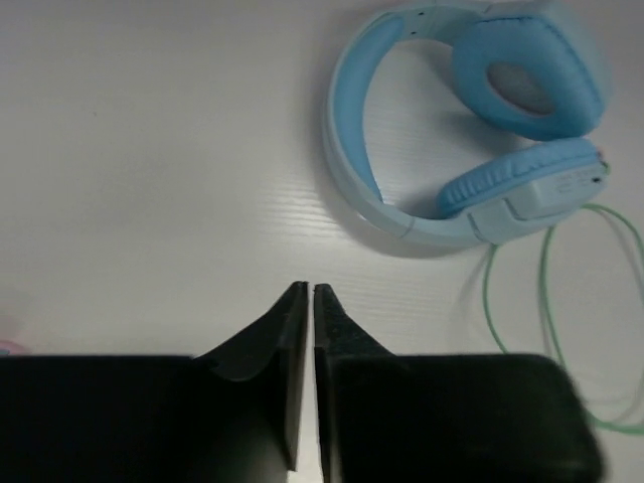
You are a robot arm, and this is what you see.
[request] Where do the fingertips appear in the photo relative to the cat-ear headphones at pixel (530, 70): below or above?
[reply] Below.
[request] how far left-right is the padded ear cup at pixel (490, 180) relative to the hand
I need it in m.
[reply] Right: 0.11 m.
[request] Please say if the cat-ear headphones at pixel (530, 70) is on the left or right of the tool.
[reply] Right.
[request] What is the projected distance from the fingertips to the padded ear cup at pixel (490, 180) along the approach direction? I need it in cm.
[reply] 11 cm.
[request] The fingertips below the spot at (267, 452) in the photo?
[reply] No.
